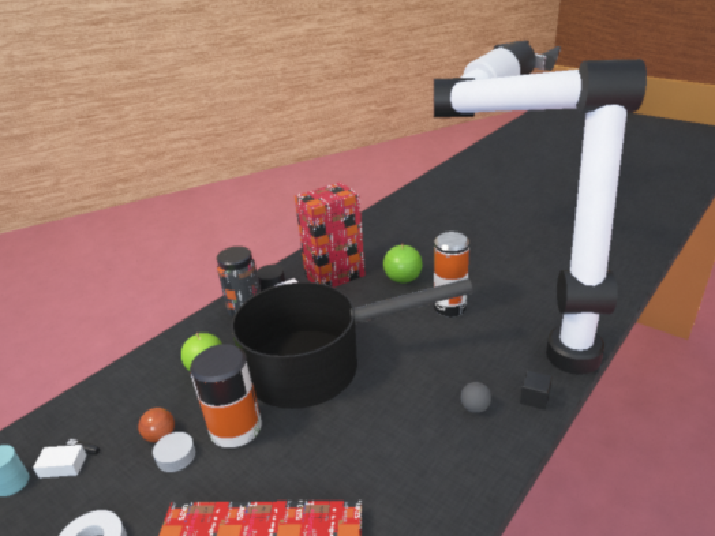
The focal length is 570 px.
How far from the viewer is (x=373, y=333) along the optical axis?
0.90m

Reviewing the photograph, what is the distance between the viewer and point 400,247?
990 millimetres

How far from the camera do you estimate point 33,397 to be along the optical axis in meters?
1.90

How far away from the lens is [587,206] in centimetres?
69.5

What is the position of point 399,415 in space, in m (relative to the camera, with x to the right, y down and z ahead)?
(0.056, 0.196, 0.747)

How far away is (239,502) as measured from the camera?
63.0cm

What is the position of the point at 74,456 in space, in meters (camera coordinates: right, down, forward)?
(-0.345, 0.231, 0.706)

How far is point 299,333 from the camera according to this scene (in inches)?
35.49

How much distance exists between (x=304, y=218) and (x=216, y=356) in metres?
0.34

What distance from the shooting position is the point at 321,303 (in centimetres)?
87.0

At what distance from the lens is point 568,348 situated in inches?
30.78

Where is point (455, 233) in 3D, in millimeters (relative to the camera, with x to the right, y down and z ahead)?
(152, -52, 875)

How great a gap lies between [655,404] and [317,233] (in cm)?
130.8

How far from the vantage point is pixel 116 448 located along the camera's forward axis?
28.99 inches
